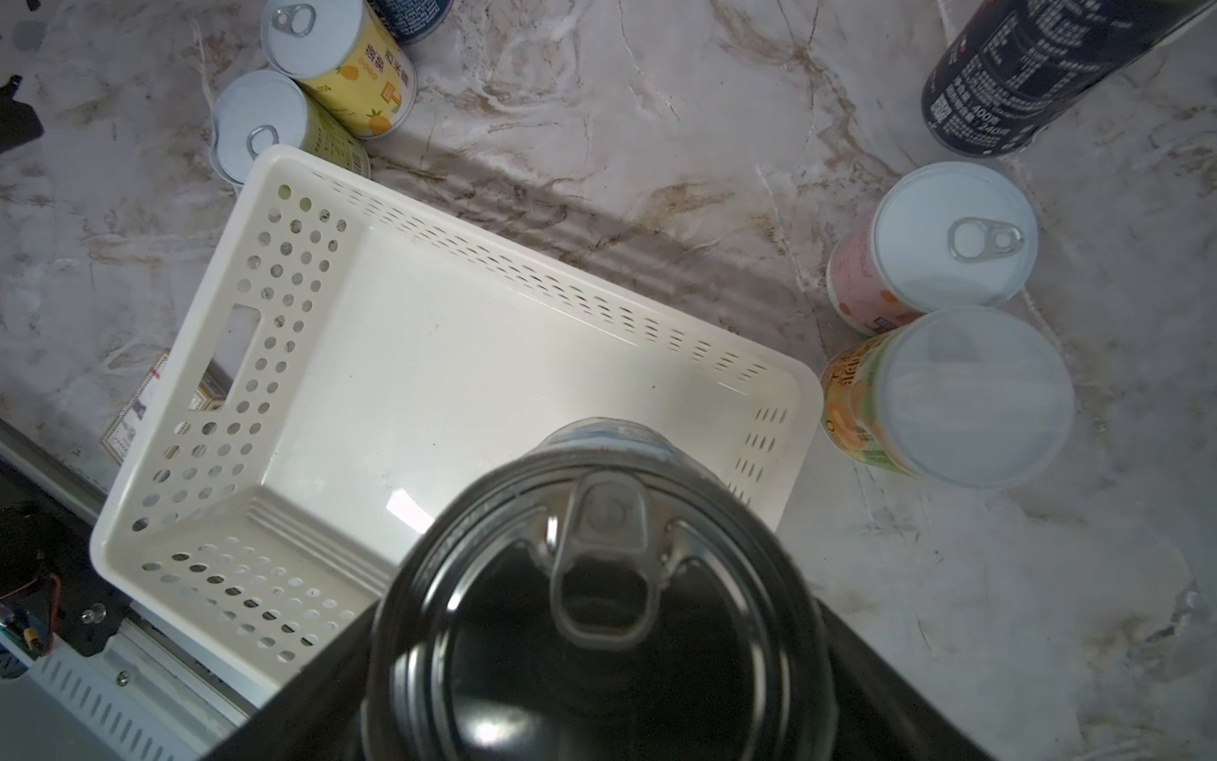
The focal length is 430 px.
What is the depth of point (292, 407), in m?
0.323
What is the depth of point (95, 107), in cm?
37.9
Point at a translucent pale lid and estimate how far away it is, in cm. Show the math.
Position in the image: (973, 389)
Edge pixels: (946, 480), (1004, 313)
Apparent size = √((1004 − 946)² + (480 − 313)²) = 177 px
True size ≈ 7.2 cm
Depth = focal length × true size ÷ apparent size = 430 × 7.2 ÷ 177 = 17.5 cm
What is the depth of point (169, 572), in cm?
25.5
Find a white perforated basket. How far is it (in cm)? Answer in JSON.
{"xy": [437, 344], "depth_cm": 31.1}
